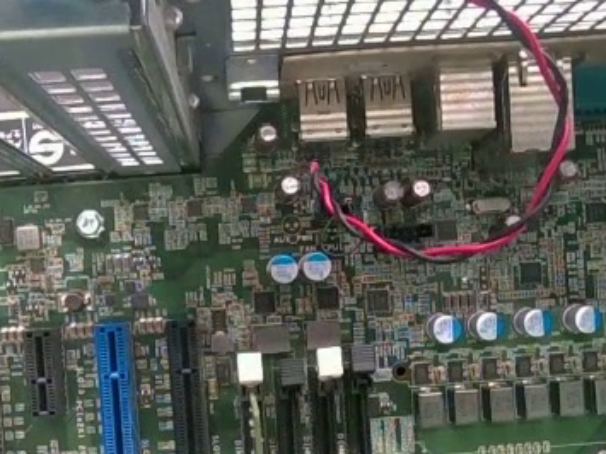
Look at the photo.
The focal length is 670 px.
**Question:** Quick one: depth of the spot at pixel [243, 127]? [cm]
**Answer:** ~20.1 cm

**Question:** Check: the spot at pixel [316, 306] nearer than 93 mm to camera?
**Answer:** no

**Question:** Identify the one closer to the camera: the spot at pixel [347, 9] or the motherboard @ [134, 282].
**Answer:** the spot at pixel [347, 9]

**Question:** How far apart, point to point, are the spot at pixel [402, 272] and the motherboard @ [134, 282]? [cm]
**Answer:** ~8.0 cm

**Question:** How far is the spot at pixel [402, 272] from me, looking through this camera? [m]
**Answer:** ~0.203 m

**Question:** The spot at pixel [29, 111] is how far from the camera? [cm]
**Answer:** ~12.4 cm

